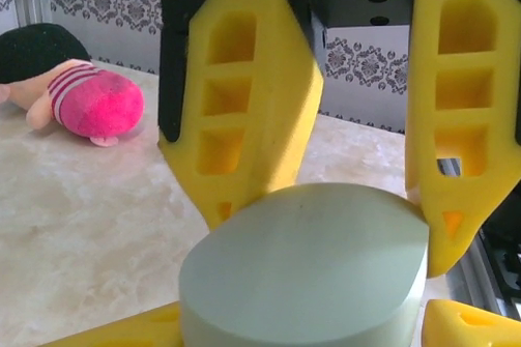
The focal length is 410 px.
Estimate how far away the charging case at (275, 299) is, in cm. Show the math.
Real span ≈ 3.9 cm
Opposite edges: (179, 299), (421, 299)
Span in pixels = 421 - 179 = 242 px
Depth = focal length × real span / span in pixels = 410 × 3.9 / 242 = 6.6 cm
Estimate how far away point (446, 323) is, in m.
0.075
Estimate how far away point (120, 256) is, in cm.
32.6
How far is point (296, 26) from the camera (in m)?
0.094
